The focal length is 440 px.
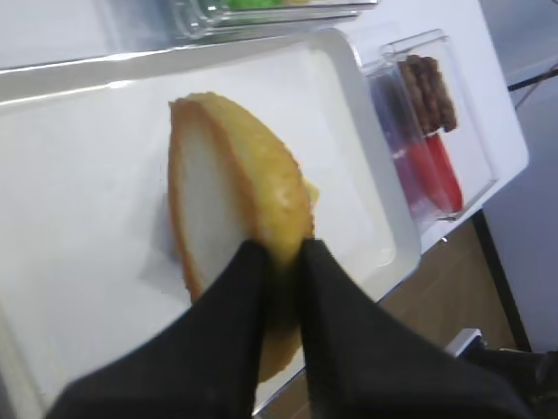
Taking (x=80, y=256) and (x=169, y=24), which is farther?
(x=169, y=24)

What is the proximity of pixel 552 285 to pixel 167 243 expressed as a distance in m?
1.863

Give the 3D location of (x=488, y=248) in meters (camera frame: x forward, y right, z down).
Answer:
(1.929, 0.902, 0.165)

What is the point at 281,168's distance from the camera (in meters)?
0.112

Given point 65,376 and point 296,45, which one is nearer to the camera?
point 65,376

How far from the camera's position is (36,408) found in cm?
24.7

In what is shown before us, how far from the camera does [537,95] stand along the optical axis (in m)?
1.171

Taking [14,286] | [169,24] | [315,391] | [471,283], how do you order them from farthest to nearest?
[471,283]
[169,24]
[14,286]
[315,391]

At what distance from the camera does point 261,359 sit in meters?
0.117

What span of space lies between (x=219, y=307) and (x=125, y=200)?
0.232 meters

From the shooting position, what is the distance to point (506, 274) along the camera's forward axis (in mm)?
1875

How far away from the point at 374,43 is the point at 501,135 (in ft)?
0.963

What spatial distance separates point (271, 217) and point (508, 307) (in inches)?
85.14

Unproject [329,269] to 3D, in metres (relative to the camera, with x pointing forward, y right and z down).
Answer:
(0.099, 0.011, 0.013)

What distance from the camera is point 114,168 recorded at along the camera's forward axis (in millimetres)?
293

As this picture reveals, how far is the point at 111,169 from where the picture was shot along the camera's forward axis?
0.957 ft

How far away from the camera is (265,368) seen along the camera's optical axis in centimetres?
11.9

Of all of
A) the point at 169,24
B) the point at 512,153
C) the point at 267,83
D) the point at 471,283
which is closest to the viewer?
the point at 169,24

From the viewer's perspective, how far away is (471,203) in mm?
517

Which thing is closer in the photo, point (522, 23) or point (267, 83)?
point (267, 83)

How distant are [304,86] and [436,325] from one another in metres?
1.512

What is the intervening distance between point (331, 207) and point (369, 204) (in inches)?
2.24

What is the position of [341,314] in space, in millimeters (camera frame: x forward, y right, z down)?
(81, 11, 19)
